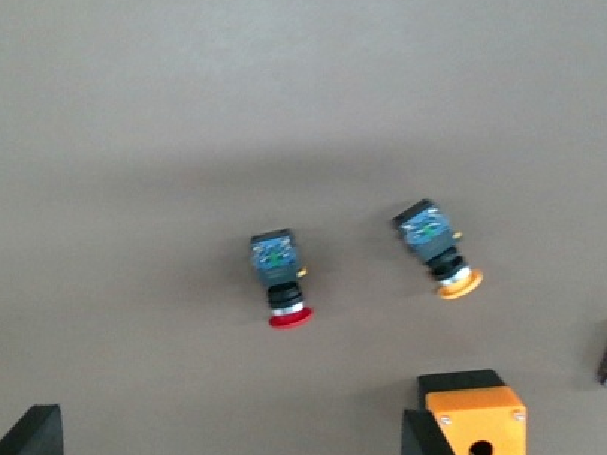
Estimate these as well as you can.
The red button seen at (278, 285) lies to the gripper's right.
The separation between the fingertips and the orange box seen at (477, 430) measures 36.6 centimetres.
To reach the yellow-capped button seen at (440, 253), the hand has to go right.
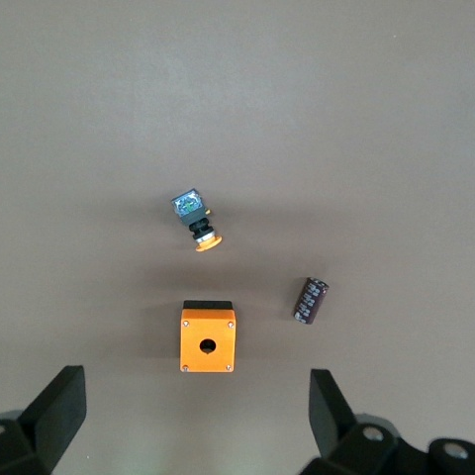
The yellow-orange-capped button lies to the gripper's left.
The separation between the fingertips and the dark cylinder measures 40.0 centimetres.
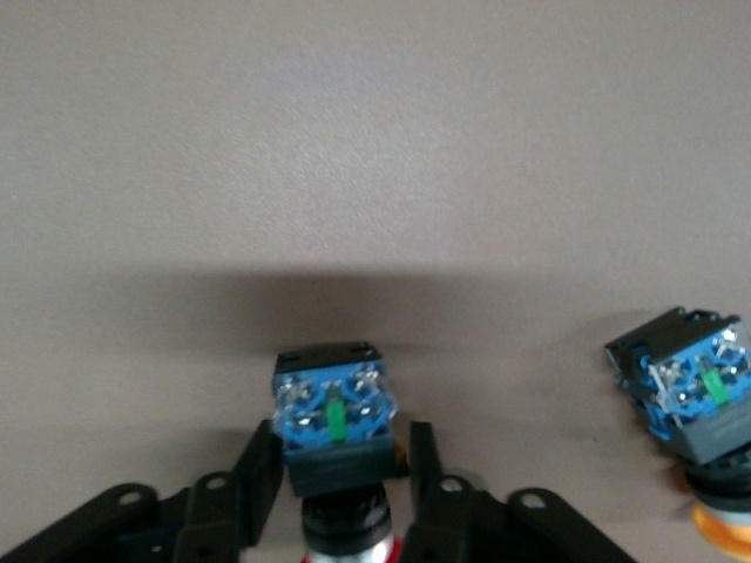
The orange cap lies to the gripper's right.
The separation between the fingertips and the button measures 3.6 centimetres.
